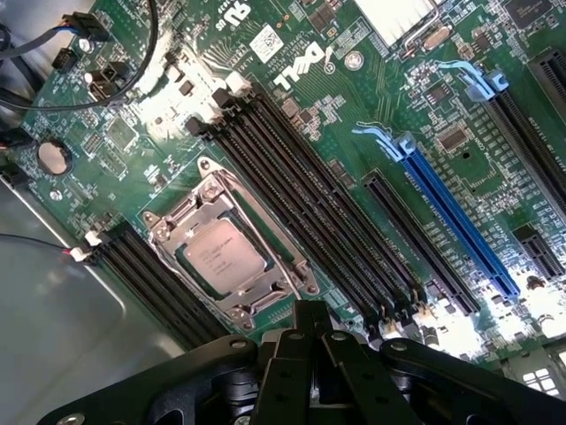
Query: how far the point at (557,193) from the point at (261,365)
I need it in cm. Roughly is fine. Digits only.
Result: 15
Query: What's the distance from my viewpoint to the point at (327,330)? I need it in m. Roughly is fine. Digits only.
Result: 0.12
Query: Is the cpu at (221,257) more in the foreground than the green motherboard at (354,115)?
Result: No.
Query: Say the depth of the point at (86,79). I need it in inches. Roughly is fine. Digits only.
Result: 7
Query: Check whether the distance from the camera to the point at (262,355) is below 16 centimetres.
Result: Yes.
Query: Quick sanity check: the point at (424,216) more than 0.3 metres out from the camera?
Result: No.
